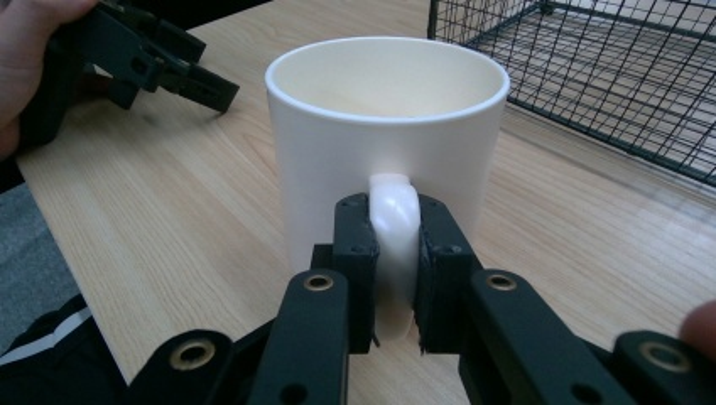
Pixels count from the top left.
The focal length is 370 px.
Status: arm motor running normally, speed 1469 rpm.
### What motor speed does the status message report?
The reported motor speed is 1469 rpm.

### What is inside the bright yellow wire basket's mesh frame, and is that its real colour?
The basket is black, and looks empty.

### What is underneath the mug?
A light wood-grain tabletop.

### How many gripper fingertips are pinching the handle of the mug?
Two gripper fingertips are pinching the handle.

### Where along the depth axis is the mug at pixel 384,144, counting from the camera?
91 millimeters

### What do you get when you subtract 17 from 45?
Subtracting 17 from 45 gives 28.

